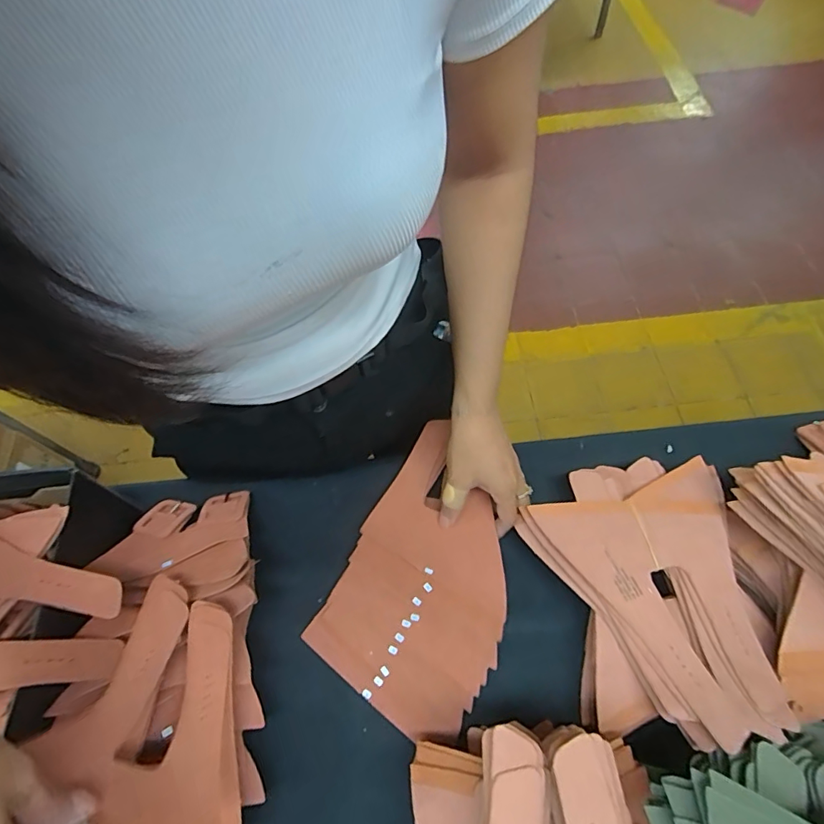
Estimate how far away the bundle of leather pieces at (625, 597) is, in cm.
42.1
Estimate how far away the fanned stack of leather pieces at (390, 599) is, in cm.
47.1
